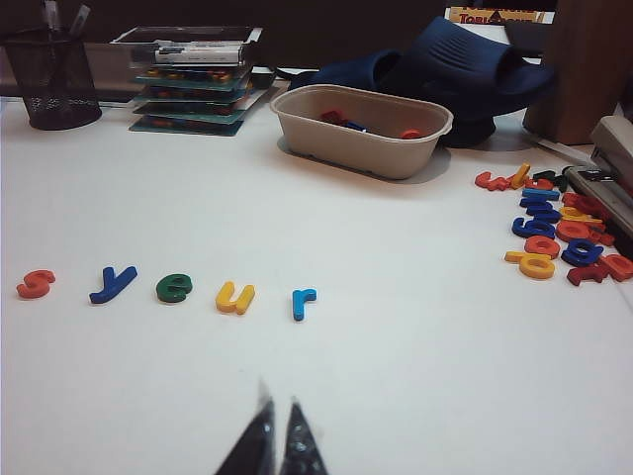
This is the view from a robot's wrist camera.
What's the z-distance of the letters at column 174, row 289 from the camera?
Estimated at 0.310 meters.

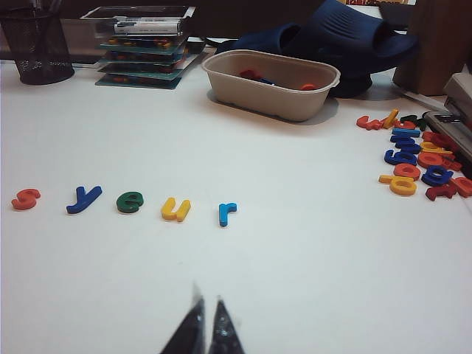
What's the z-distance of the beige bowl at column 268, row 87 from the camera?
Estimated at 0.417 meters.

